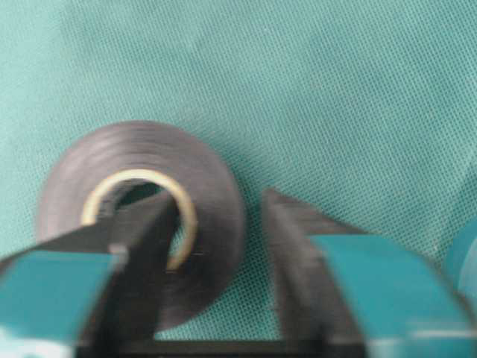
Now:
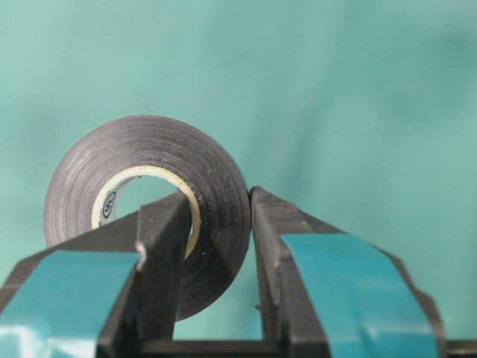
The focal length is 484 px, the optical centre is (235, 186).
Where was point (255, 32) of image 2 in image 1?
out of view
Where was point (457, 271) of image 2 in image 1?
out of view
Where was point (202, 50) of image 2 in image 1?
out of view
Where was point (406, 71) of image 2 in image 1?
out of view
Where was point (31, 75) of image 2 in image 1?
out of view
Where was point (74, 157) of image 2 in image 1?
moved
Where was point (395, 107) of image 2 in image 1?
out of view
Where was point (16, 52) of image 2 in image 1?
out of view
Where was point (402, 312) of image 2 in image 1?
on the gripper
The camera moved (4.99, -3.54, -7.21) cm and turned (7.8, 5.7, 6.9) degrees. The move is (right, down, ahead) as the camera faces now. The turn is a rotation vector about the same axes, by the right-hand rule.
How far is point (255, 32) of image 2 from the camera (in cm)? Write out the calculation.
Same point in image 1: out of view, so can't triangulate
Depth ≈ 28.4 cm
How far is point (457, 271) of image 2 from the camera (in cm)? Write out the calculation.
Same point in image 1: out of view, so can't triangulate
Depth ≈ 25.1 cm
